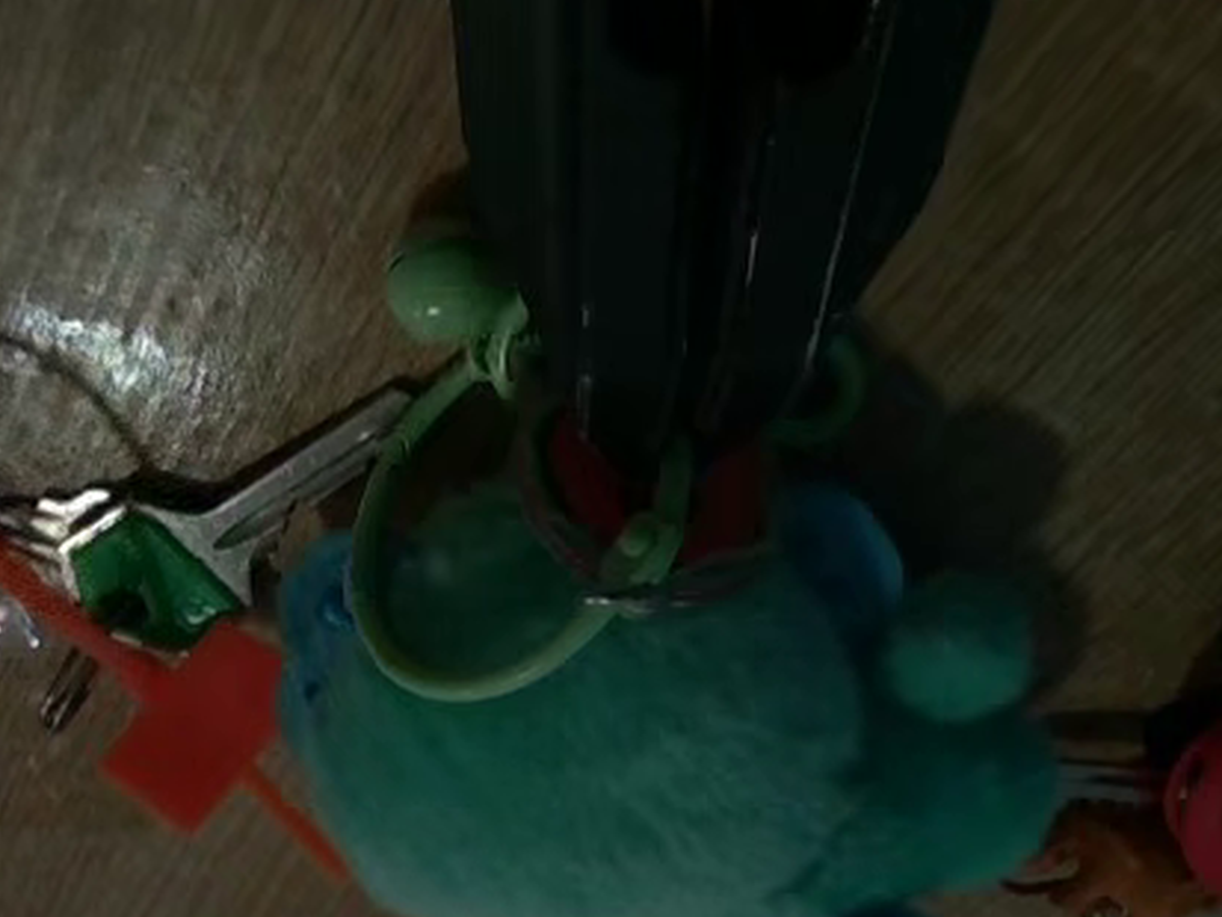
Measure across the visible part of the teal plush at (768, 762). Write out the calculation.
Real size: about 9.3 cm
Edge pixels: (315, 811), (1038, 733)
Size in the image = sqrt((1038 - 315)^2 + (811 - 733)^2) = 727 px
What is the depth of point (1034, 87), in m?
0.124
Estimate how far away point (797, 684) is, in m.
0.126
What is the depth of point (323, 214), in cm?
13.5
